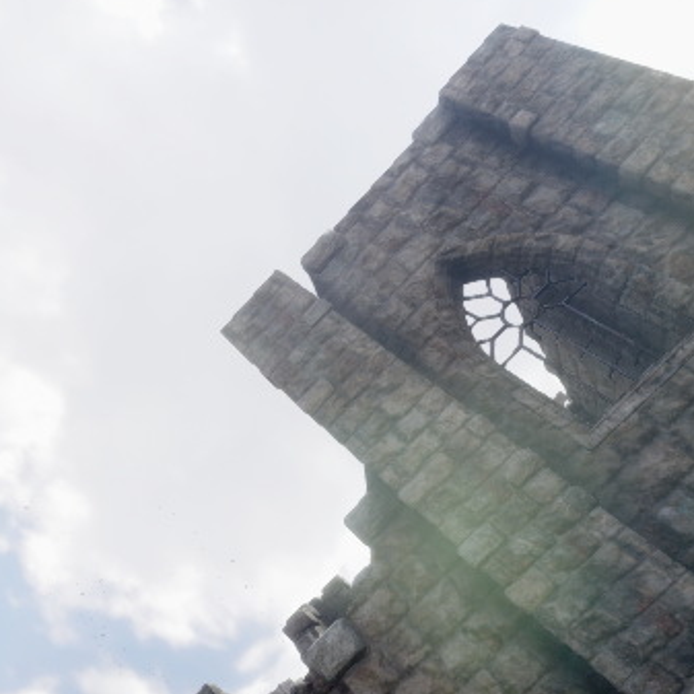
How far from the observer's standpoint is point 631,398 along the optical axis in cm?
815

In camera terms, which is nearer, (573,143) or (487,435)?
(487,435)

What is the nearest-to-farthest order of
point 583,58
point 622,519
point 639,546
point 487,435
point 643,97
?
point 639,546 → point 622,519 → point 487,435 → point 643,97 → point 583,58

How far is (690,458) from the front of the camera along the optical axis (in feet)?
24.8

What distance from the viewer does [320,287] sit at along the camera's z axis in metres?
10.4

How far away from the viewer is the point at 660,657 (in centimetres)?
642

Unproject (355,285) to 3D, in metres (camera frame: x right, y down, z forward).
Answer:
(0.04, -0.83, 10.20)

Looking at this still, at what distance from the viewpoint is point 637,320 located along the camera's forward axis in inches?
508

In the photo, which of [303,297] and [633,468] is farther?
[303,297]

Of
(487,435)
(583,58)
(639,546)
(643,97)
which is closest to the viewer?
(639,546)

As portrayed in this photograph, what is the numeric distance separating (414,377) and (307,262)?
2974 mm

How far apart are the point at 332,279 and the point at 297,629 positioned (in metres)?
9.80

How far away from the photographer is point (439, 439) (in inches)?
323

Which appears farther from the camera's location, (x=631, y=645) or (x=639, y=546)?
(x=639, y=546)

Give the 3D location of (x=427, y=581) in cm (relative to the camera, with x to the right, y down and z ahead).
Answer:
(93, 279, 772)

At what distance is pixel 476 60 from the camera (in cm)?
1093

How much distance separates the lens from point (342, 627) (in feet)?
25.2

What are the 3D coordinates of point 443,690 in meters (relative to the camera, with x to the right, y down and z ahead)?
(1.07, 3.82, 7.07)

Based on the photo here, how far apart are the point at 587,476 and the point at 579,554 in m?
1.02

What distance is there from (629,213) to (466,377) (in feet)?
9.00

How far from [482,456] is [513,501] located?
0.64 metres

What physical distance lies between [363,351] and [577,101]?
4.18 m

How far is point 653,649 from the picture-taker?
21.2 feet
